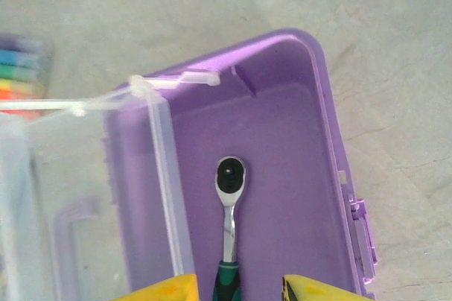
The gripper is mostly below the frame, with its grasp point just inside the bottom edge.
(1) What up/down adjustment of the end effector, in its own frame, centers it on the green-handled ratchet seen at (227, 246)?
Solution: 8.7 centimetres down
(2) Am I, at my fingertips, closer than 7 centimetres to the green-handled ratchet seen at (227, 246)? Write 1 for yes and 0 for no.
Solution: 0
